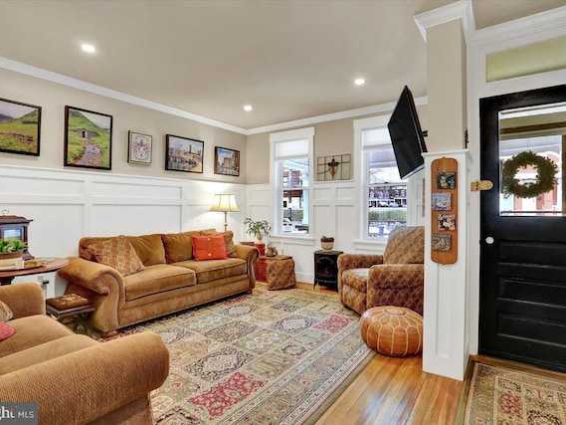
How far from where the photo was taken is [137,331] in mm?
3099

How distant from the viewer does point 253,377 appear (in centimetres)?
227

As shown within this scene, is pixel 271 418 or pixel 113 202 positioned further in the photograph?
pixel 113 202

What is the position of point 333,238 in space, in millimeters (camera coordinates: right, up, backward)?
(762, -387, -4778)

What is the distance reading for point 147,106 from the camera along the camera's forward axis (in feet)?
14.3

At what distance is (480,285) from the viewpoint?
8.48 feet

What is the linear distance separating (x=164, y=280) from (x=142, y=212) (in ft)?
4.32

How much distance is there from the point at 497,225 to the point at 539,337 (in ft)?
2.90

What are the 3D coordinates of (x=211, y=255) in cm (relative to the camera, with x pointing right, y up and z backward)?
(-97, -58, -436)

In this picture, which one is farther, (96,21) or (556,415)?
(96,21)

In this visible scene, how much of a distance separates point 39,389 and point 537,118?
3.38 meters

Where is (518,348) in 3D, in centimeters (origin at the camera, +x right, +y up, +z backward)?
(183, -106, -245)

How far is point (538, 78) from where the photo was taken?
2.43 meters

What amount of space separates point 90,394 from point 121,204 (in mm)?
3358

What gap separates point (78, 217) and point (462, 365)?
4.00m

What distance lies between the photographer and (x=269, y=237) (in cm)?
562

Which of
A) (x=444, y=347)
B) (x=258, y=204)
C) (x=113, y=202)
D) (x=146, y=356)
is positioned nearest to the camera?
(x=146, y=356)

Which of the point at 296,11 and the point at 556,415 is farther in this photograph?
the point at 296,11

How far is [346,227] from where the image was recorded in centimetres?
478

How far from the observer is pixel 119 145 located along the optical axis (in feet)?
13.5

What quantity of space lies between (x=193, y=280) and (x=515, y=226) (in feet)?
10.5

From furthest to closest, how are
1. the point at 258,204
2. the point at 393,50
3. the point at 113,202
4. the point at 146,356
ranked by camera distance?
the point at 258,204 → the point at 113,202 → the point at 393,50 → the point at 146,356

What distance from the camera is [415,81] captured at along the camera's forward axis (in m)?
3.60
